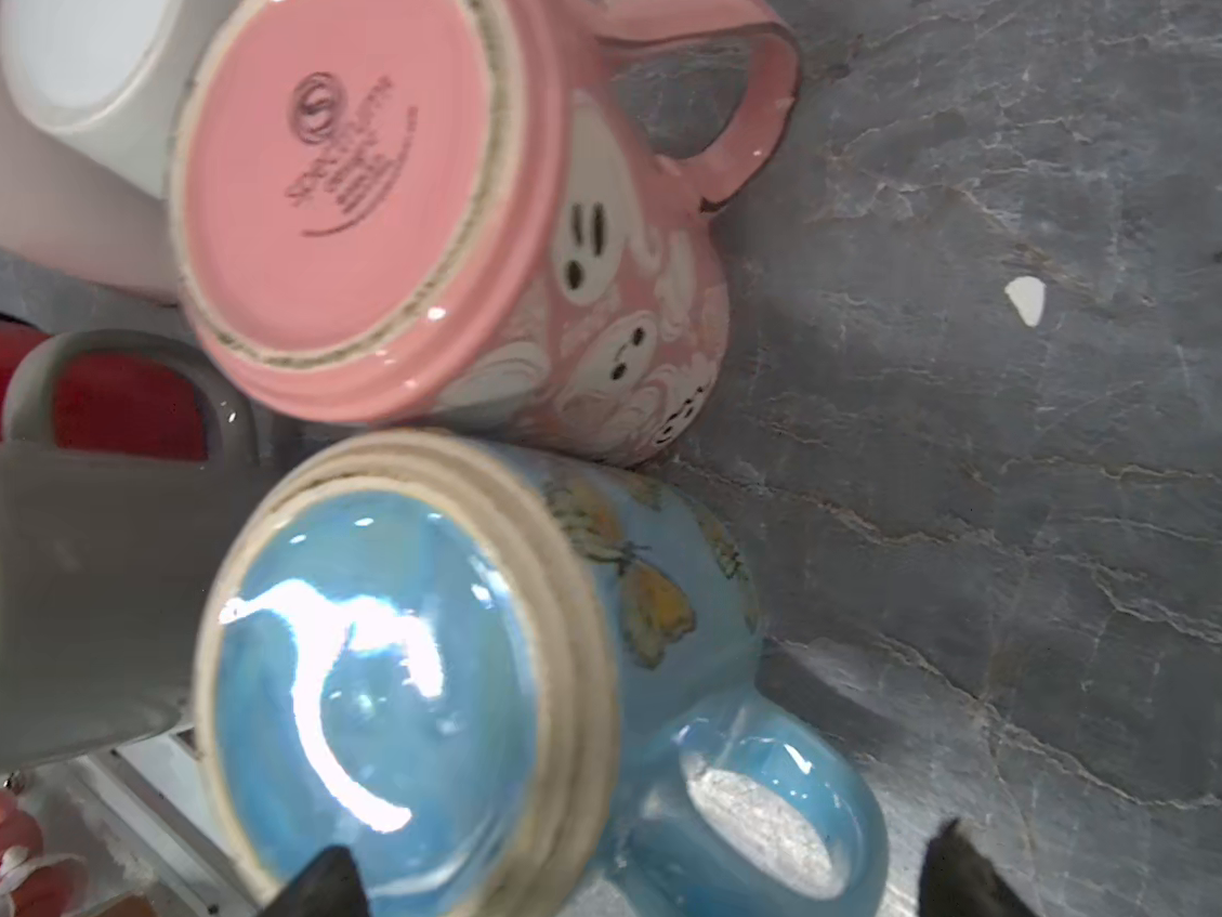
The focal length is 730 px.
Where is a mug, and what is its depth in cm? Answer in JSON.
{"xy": [475, 701], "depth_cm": 11.0}
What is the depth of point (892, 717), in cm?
19.6
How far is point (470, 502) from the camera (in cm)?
11.4
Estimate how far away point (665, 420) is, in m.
0.204
